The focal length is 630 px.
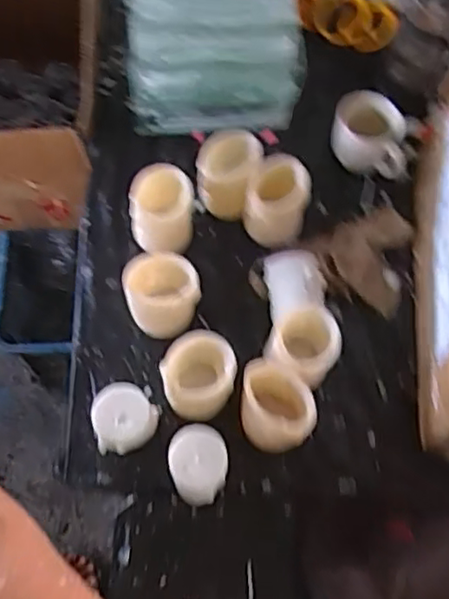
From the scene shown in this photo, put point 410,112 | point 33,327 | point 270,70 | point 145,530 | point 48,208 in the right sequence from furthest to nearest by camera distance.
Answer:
point 33,327
point 48,208
point 410,112
point 270,70
point 145,530

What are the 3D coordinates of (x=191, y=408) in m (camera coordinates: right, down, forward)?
(-0.034, 0.110, 0.645)

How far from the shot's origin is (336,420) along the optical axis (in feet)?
2.284

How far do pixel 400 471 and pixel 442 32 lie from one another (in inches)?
20.61

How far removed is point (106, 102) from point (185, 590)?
0.602m

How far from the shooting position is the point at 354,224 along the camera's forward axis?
0.779 meters

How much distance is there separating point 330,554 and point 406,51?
621mm

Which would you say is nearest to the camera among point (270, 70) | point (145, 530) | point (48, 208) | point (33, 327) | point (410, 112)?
point (145, 530)

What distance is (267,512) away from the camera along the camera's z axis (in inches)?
25.88

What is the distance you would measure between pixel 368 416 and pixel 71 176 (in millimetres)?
511

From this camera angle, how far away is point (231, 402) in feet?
2.193

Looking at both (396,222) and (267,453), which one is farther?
(396,222)

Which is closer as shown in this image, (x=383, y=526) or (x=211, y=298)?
(x=383, y=526)

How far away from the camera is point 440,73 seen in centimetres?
80.1

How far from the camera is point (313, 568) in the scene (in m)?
0.635

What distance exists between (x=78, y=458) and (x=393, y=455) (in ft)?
1.090

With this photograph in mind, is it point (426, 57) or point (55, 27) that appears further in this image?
point (55, 27)

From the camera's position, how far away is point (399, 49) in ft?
2.732

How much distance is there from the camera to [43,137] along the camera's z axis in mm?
775

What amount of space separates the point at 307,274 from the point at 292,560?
297 mm

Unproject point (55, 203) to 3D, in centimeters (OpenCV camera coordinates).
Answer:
(-25.6, -14.6, 95.3)

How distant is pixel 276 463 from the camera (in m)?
0.674

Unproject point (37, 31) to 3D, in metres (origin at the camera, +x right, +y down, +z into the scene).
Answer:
(-0.300, -0.429, 0.997)
